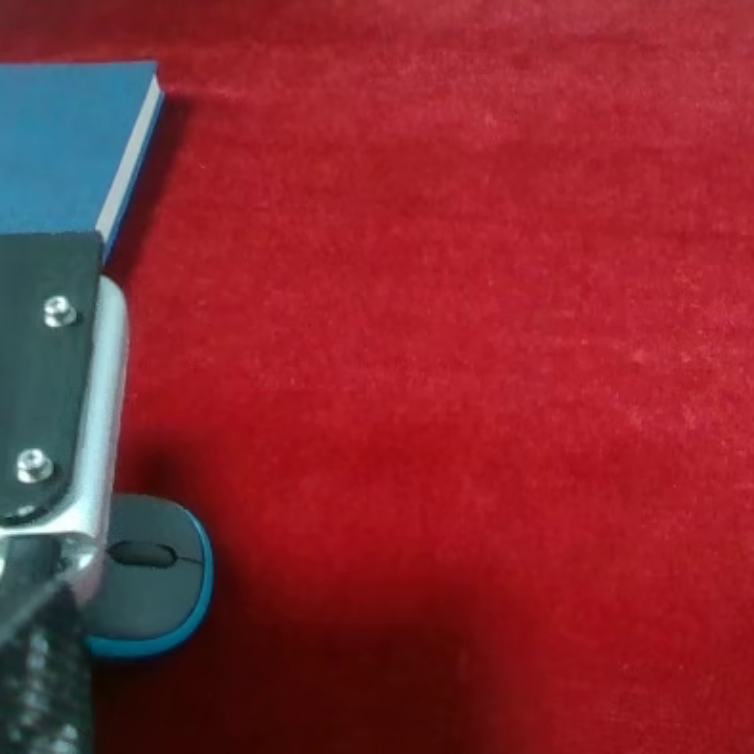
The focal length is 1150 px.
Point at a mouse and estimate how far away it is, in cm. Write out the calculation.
Location: (155, 596)
Edges: (135, 657), (173, 503)
Apparent size = √((173 - 135)² + (657 - 503)²) = 159 px
True size ≈ 5.0 cm
Depth = focal length · true size / apparent size = 1150 · 5.0 / 159 = 36.2 cm
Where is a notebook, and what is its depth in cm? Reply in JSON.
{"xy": [2, 136], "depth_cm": 51.6}
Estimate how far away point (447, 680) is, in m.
0.367
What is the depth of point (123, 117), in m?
0.519
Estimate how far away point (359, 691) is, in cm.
36.7
